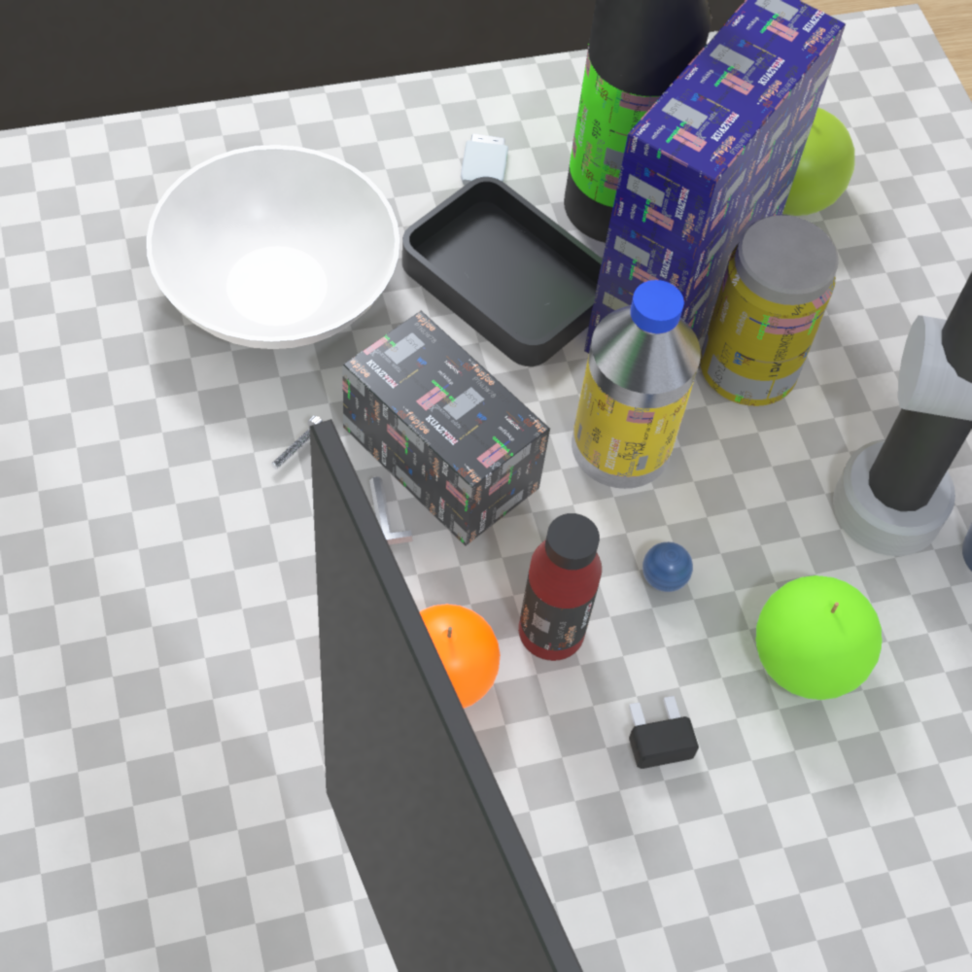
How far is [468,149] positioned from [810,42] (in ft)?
1.00

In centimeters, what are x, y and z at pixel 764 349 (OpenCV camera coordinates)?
(18.1, -8.9, 106.4)

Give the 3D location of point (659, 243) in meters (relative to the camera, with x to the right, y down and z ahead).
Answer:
(0.107, -0.150, 1.009)

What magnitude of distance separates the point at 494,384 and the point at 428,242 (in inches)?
7.50

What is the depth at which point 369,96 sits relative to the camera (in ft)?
4.11

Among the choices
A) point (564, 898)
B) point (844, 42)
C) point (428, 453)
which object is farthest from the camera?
point (844, 42)

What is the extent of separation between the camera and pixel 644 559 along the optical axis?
1.03 meters

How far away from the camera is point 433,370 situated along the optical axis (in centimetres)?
103.3

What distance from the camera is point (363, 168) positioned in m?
1.21

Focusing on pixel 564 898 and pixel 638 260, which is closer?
pixel 564 898

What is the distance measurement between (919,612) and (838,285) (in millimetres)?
266

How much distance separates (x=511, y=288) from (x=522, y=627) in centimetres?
27.5

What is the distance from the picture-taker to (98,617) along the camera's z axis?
1.01 m

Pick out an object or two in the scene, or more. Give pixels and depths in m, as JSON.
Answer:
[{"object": "bowl", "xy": [273, 246], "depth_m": 1.165}, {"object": "bolt", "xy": [295, 444], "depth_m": 1.074}]

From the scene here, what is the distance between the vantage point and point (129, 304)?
1135 millimetres

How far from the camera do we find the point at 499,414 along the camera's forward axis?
101.9cm

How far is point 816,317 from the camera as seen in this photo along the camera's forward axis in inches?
41.24
